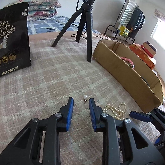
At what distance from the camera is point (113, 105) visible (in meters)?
0.16

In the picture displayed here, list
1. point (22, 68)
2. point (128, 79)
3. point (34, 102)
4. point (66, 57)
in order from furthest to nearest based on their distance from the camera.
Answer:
point (66, 57)
point (128, 79)
point (22, 68)
point (34, 102)

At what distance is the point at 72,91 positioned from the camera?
0.15 metres

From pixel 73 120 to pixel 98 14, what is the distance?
2082mm

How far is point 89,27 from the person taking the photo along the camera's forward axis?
175mm

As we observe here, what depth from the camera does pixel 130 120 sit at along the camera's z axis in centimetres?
6.5

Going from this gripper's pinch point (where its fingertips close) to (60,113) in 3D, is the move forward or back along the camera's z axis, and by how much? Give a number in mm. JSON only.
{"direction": "back", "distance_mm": 51}

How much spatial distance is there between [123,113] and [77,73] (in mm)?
139

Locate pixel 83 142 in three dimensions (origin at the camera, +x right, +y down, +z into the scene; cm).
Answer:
(0.2, 9.4, 9.6)

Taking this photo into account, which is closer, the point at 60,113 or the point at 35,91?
the point at 60,113

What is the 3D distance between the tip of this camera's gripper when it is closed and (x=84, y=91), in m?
0.03

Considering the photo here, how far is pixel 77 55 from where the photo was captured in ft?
0.75

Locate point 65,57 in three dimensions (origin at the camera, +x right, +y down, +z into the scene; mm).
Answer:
(-46, -68, 206)

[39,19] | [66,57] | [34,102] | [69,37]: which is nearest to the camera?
[34,102]

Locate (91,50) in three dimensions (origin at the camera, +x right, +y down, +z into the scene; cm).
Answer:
(2.7, -9.5, 22.3)

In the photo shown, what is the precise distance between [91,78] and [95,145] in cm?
14.3

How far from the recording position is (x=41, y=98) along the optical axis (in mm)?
119

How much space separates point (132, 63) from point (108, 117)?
17.6 centimetres

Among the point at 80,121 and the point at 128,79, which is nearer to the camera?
the point at 80,121

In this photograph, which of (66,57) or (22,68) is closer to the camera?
(22,68)

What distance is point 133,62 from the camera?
28.1 cm

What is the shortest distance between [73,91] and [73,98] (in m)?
0.01

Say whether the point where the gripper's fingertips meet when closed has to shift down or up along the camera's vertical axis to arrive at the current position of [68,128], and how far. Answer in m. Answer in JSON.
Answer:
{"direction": "down", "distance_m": 0.017}

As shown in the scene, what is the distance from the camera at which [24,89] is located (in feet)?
0.38

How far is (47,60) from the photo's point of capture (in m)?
0.18

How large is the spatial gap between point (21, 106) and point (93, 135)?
13.0 centimetres

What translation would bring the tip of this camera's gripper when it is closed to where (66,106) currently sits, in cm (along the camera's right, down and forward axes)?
(-1.7, 0.1, -3.6)
